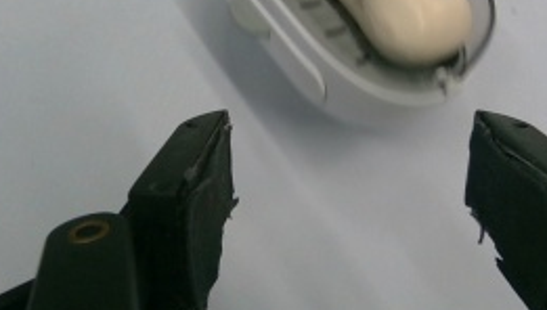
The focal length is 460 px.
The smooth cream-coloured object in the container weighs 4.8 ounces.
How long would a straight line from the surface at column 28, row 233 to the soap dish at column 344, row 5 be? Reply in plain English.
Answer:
The actual distance between the surface at column 28, row 233 and the soap dish at column 344, row 5 is close to 6.2 inches.
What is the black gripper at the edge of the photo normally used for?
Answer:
Grasping and picking up objects
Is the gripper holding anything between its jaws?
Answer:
No
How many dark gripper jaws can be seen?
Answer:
Two
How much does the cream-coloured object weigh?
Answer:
The cream-coloured object weighs 4.8 ounces.
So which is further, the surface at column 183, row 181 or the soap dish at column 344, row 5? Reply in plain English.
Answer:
Measured from the camera, the farther of the surface at column 183, row 181 and the soap dish at column 344, row 5 is the soap dish at column 344, row 5.
